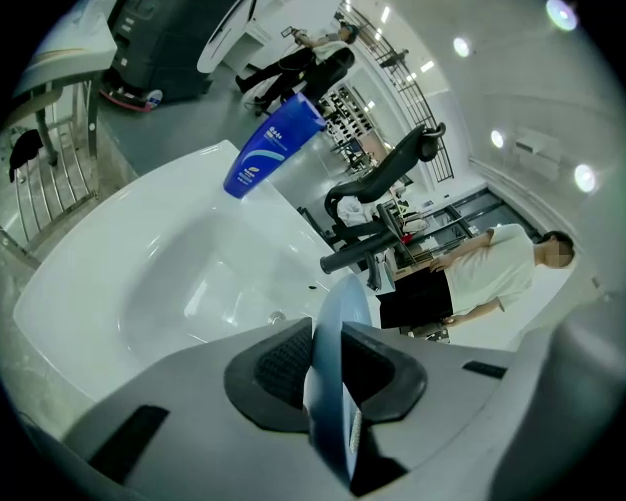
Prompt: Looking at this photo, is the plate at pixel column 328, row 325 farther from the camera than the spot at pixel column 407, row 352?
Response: yes

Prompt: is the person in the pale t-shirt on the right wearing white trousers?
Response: no, they're black

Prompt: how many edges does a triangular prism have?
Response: a triangular prism has nine edges.

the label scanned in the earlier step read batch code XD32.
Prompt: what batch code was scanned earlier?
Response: XD32

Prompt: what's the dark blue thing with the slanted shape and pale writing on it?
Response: it looks like a plastic bottle, maybe shampoo or something similar.

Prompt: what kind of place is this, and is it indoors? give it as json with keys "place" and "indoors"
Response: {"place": "large room like a lab or workshop", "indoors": true}

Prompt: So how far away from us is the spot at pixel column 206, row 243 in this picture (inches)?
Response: 7.4

